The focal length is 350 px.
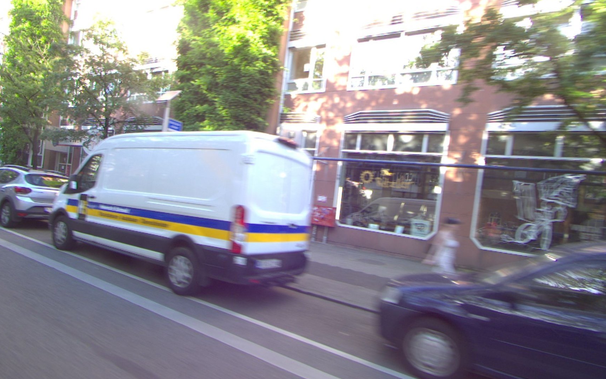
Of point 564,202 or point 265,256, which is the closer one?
point 265,256

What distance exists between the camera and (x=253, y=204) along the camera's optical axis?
481cm

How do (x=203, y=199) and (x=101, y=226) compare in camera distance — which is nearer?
(x=203, y=199)

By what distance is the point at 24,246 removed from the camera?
6996 mm

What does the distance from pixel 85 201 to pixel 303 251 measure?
14.5ft

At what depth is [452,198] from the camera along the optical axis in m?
11.8

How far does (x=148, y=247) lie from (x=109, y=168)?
1.88 m

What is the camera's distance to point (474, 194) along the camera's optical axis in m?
11.5

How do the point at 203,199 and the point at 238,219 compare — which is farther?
the point at 203,199

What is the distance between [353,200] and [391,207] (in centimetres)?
204

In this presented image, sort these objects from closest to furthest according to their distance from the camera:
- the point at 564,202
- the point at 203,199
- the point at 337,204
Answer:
the point at 203,199 → the point at 564,202 → the point at 337,204

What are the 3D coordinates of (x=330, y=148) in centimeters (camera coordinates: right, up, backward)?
(112, 160, -1426)

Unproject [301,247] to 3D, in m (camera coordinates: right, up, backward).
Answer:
(-0.02, -0.93, -5.77)

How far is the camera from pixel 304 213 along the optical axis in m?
5.92

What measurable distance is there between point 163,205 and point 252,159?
69.0 inches

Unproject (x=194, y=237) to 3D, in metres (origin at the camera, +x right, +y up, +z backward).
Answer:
(-1.58, -0.67, -4.99)

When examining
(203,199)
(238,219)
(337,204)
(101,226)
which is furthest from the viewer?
(337,204)

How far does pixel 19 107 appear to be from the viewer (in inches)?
827

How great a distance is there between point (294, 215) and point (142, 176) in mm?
2638

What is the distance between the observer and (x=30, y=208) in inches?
342

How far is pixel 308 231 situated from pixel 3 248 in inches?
235

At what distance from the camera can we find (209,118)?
574 inches

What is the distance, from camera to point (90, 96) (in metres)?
17.0
